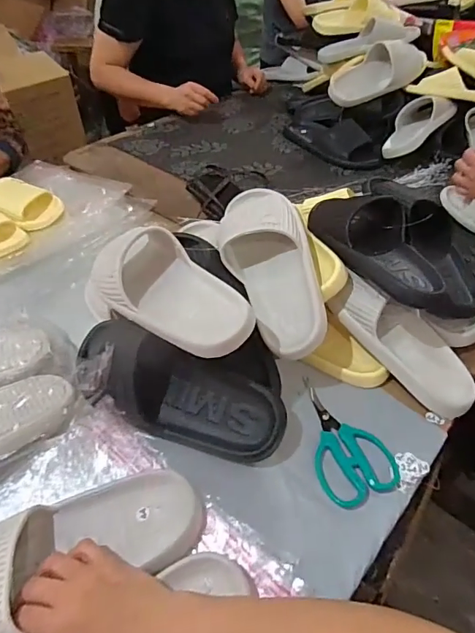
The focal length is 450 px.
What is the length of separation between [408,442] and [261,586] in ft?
0.77

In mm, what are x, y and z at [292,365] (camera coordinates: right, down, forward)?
(75, 64, 604)

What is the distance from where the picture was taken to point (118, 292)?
51.6 centimetres

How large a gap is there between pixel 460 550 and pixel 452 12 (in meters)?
1.48

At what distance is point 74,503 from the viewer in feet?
1.57

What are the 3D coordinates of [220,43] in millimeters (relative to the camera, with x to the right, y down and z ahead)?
(-55, -868, 1350)

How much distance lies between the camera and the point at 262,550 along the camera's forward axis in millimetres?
456

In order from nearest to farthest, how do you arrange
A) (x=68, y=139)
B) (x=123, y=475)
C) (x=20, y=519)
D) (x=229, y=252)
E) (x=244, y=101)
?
(x=20, y=519) < (x=123, y=475) < (x=229, y=252) < (x=244, y=101) < (x=68, y=139)

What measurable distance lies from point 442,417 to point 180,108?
98.9cm

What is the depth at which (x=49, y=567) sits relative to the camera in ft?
1.33

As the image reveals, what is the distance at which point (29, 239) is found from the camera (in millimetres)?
827

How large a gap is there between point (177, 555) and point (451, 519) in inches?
38.71

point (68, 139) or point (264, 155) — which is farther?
point (68, 139)

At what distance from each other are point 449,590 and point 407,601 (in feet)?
0.51

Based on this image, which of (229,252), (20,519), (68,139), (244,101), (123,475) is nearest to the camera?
(20,519)

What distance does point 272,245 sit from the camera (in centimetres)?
76.1

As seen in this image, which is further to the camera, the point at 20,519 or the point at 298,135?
the point at 298,135

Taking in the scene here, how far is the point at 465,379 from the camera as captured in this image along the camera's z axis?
54.0 centimetres

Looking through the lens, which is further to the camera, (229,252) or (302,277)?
(229,252)

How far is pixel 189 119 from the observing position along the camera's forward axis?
1200 millimetres

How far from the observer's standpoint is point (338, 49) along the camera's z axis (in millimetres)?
1161

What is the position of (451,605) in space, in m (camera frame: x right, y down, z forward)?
(0.504, 0.673, 1.083)

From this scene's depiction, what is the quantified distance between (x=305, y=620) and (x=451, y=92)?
3.614 ft
